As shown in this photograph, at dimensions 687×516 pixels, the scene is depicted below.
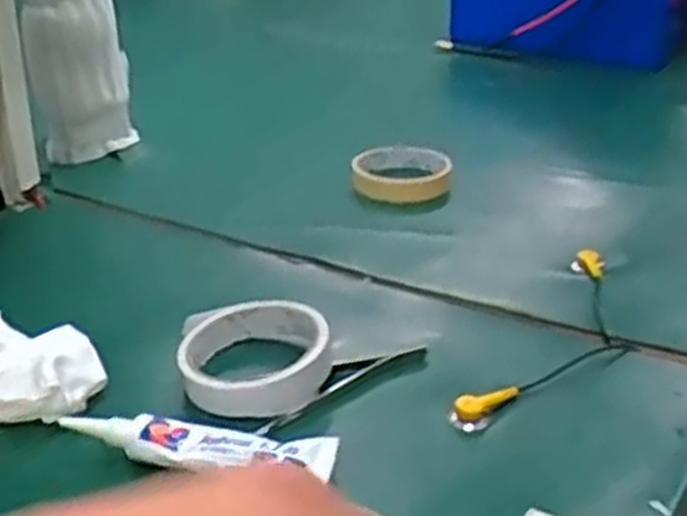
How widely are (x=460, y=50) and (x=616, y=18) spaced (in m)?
0.189

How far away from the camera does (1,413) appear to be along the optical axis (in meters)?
0.551

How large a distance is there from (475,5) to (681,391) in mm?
668

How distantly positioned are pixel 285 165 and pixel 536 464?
1547mm

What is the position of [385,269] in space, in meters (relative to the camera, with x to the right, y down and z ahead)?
(0.031, 0.008, 0.733)

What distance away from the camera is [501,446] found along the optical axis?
0.542 metres

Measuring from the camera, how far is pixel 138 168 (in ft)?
2.958

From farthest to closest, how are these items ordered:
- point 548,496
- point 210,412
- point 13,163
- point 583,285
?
point 13,163 → point 583,285 → point 210,412 → point 548,496

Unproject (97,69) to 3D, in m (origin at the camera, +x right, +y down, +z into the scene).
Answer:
(-0.211, -0.162, 0.860)

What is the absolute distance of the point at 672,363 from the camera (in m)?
0.587

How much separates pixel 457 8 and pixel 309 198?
897mm

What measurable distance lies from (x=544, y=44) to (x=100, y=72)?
48.9 cm

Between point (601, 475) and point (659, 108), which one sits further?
point (659, 108)

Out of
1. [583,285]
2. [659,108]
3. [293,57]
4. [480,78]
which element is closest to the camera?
[583,285]

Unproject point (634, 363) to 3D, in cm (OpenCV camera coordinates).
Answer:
(17.3, 6.3, 58.9)

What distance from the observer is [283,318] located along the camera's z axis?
2.013ft

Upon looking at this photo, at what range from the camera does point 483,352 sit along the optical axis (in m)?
0.613

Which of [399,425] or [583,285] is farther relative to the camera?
[583,285]

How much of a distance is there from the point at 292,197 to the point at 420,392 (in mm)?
1478

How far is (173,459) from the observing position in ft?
1.674

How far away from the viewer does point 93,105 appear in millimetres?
870

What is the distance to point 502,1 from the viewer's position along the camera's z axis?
1092mm

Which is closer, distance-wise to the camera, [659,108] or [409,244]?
[409,244]
